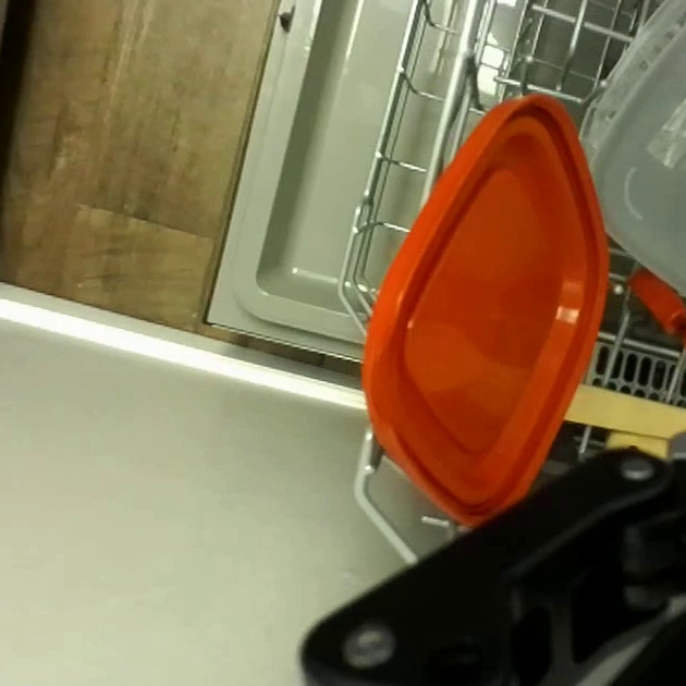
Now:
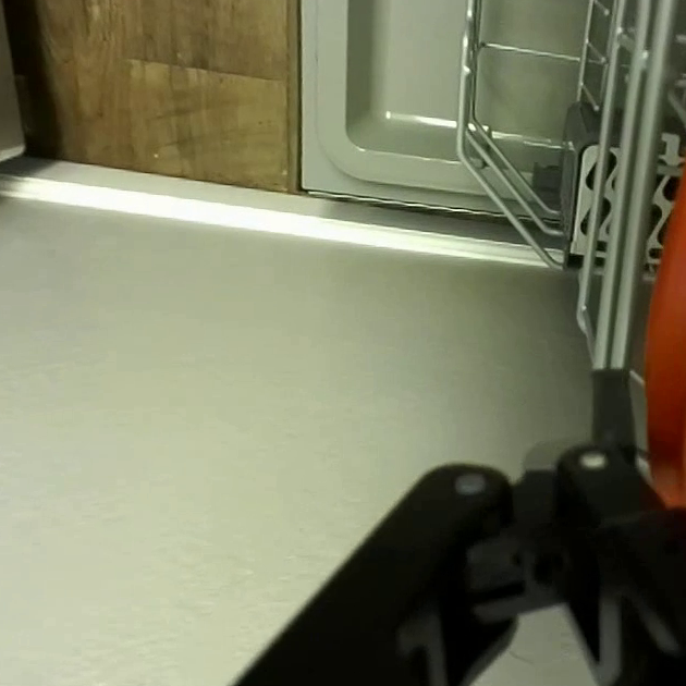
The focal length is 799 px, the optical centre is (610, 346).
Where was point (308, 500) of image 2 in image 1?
[146, 550]
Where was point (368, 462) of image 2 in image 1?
[208, 532]
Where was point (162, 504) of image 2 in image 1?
[15, 535]
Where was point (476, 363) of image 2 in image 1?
[328, 479]
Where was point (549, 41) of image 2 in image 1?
hidden
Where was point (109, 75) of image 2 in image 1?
[57, 214]
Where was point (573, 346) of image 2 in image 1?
hidden
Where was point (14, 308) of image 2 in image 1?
out of view
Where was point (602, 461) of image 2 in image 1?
on the gripper
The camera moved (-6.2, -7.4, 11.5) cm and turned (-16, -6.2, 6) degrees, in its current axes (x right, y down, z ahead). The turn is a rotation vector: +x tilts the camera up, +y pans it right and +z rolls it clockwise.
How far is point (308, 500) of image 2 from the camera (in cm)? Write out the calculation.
Same point in image 1: (146, 550)
Lens distortion: small
Without the rotation = (146, 550) rotated by (16, 6.2, -6) degrees = (280, 357)
Parallax in y = 357 - 500 = -143 px
Pixels from centre = 357 - 346 = 11 px
Depth = (focal length * move down - pixels from centre * move ahead) / parallax = (799 * (-7.4) - 11 * 11.5) / (-143) = (-5912.6 - 126.5) / (-143) = -6039.1 / (-143) = 42.2 cm
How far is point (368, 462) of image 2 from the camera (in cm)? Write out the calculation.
Same point in image 1: (208, 532)
Lens distortion: small
Without the rotation = (208, 532) rotated by (16, 6.2, -6) degrees = (330, 336)
Parallax in y = 336 - 462 = -126 px
Pixels from centre = 336 - 346 = -10 px
Depth = (focal length * move down - pixels from centre * move ahead) / parallax = (799 * (-7.4) - (-10) * 11.5) / (-126) = (-5912.6 - (-115)) / (-126) = -5797.6 / (-126) = 46.0 cm
